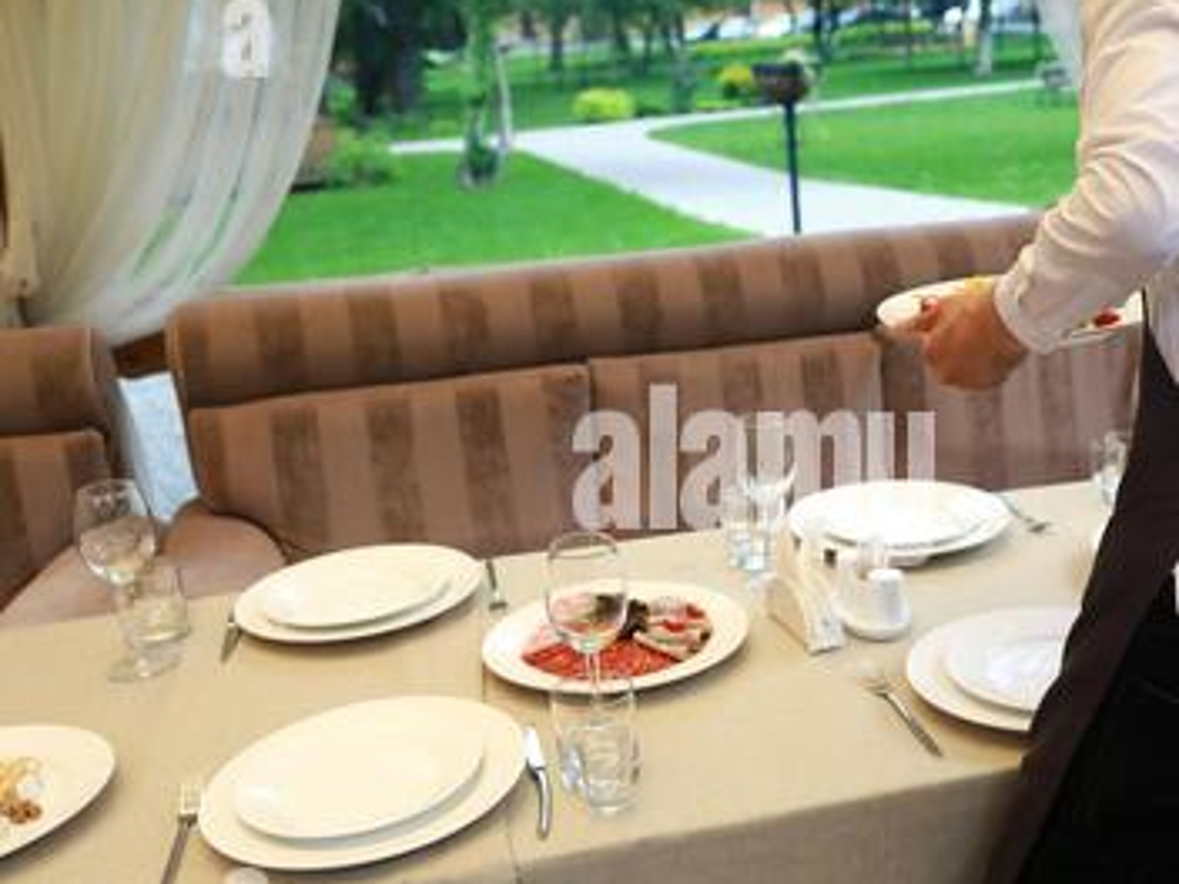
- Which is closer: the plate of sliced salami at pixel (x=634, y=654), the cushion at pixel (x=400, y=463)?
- The plate of sliced salami.
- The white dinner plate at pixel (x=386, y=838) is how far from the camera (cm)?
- 192 centimeters.
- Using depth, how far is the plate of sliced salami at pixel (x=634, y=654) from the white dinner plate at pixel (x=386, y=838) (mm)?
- 406 millimeters.
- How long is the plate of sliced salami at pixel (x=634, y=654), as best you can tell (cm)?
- 29 centimeters.
